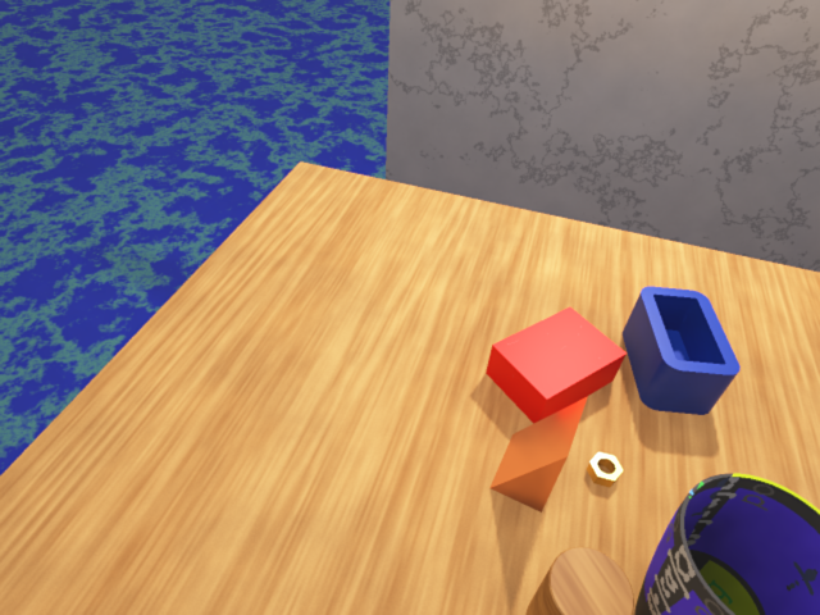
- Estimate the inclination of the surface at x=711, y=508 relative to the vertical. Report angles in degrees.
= 6
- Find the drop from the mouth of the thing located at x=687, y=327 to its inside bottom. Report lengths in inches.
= 1.3
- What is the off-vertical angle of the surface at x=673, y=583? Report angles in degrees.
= 5
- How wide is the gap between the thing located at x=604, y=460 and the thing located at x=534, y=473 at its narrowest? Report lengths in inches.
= 0.6
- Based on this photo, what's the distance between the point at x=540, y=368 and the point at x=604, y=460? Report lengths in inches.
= 2.5
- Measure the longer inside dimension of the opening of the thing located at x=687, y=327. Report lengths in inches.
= 2.4
